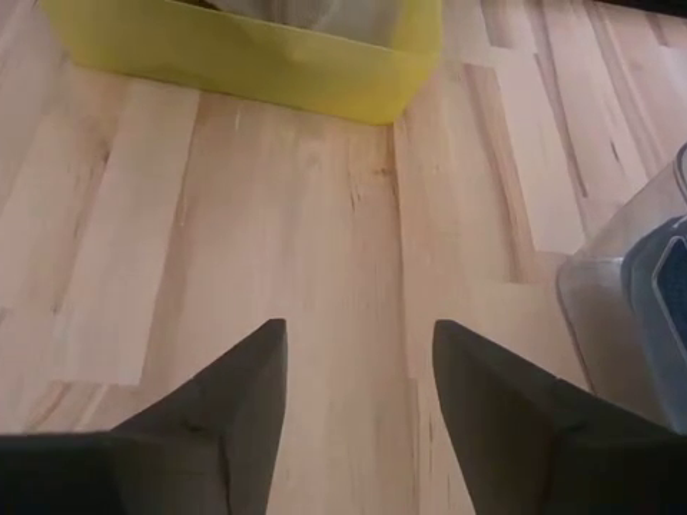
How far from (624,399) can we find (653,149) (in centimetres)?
22.7

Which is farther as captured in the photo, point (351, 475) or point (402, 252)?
point (402, 252)

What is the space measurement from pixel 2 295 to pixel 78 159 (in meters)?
0.093

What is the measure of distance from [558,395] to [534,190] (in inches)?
11.70

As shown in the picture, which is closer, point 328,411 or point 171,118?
point 328,411

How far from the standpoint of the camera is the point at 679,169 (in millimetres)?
219

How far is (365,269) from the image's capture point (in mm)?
281

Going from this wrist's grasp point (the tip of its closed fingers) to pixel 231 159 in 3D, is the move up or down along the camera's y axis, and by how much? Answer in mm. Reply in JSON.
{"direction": "up", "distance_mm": 82}

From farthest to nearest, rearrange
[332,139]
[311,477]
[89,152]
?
[332,139] → [89,152] → [311,477]

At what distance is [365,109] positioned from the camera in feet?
1.080

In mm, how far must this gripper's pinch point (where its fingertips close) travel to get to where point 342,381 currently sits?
144

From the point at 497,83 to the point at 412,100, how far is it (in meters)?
0.084

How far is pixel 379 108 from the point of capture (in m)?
0.329

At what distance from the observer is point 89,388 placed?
0.217m

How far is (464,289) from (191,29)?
238mm

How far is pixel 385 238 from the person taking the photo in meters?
0.294

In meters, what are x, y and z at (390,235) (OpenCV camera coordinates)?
(0.029, -0.014, 0.295)

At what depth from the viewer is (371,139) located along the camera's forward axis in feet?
1.084

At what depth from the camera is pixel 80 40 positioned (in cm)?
29.7

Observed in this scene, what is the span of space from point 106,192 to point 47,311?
0.077 m

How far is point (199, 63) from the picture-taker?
30.5cm

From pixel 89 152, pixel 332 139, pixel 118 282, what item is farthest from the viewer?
pixel 332 139

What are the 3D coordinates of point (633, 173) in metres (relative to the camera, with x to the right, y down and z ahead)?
(0.226, -0.065, 0.371)

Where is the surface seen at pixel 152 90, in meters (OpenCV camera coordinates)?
(-0.131, -0.114, 0.311)

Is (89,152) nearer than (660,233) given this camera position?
No

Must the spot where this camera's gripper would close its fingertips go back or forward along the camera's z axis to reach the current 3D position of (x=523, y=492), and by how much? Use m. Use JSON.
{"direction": "back", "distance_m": 0.039}

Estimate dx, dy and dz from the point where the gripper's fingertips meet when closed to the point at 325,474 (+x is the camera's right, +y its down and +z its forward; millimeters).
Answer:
(-14, 85, 113)
